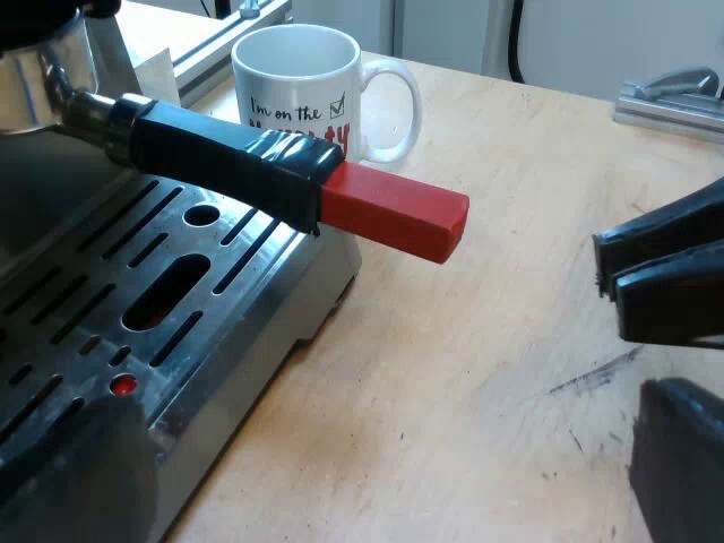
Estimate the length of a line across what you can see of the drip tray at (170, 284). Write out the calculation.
Real span: about 13.0 cm
Edge pixels: (45, 252), (251, 407)
Apparent span = sqrt((251 - 45)^2 + (407 - 252)^2) = 258 px
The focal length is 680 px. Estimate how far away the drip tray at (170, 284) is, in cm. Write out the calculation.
Depth = focal length * real span / apparent span = 680 * 13.0 / 258 = 34.3 cm
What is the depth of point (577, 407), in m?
0.350
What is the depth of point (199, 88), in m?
0.575
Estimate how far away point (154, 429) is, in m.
0.269
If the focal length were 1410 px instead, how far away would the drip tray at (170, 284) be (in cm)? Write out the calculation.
Depth = focal length * real span / apparent span = 1410 * 13.0 / 258 = 71.0 cm
